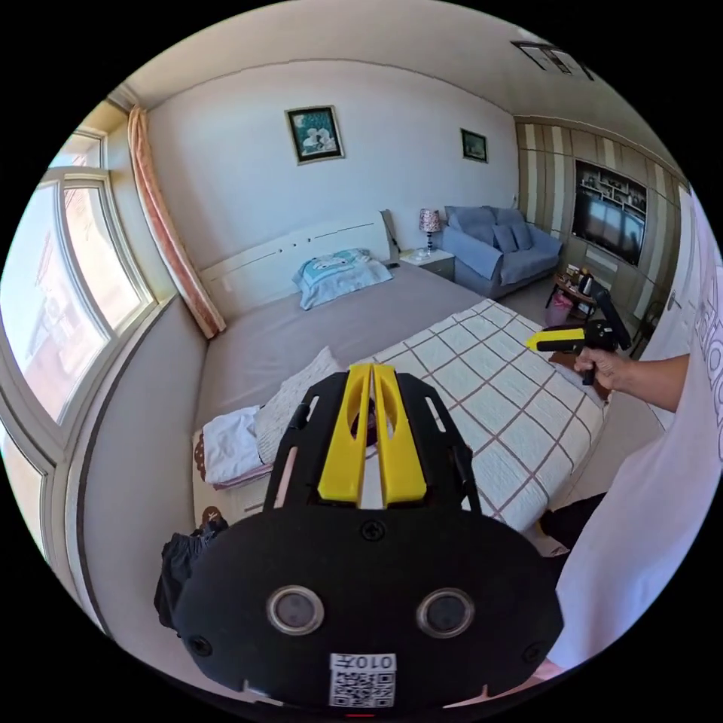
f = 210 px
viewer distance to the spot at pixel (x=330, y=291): 1.49 m
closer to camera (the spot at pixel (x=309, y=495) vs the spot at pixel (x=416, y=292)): the spot at pixel (x=309, y=495)
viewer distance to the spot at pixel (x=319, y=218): 1.52 m
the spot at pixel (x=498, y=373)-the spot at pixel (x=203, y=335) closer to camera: the spot at pixel (x=498, y=373)
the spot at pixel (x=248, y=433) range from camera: 0.59 m
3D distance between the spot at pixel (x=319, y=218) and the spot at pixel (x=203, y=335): 1.36 m
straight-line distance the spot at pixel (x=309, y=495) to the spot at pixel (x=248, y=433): 0.65 m
